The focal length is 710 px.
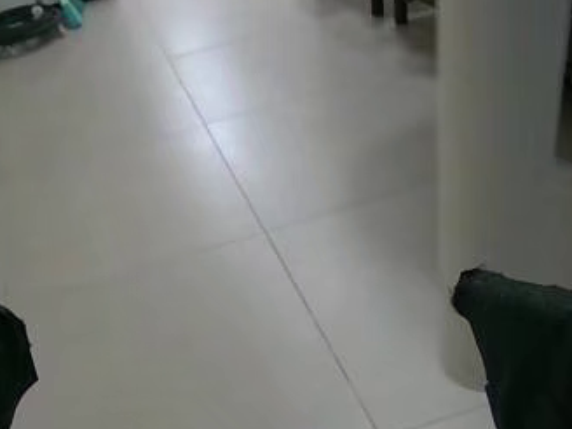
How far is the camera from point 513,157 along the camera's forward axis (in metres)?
0.93

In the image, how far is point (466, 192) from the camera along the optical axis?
0.95 metres

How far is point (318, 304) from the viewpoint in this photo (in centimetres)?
126.8

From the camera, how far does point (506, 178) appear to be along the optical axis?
0.94 m

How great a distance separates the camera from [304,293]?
1293mm

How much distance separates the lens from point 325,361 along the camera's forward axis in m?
1.16

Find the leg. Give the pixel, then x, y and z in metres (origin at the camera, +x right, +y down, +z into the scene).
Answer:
[508,67], at (0.269, -0.177, 0.912)
